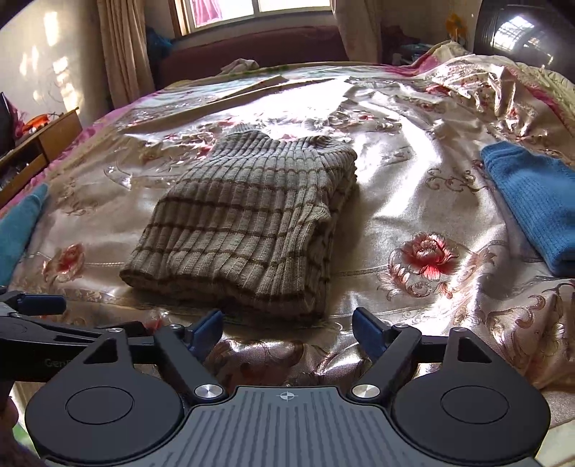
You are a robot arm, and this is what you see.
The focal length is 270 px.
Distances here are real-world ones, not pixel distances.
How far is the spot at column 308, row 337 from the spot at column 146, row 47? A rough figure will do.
106 inches
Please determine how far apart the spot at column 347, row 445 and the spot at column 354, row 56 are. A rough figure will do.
88 inches
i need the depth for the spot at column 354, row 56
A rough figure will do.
64 inches
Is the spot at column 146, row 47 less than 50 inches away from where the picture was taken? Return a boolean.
False
